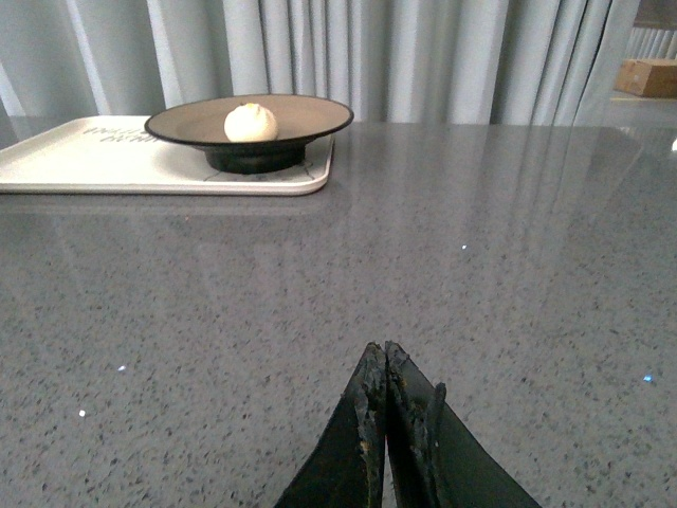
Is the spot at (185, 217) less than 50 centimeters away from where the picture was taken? yes
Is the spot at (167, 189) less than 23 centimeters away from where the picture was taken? no
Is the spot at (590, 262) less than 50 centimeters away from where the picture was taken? yes
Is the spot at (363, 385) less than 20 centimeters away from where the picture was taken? yes
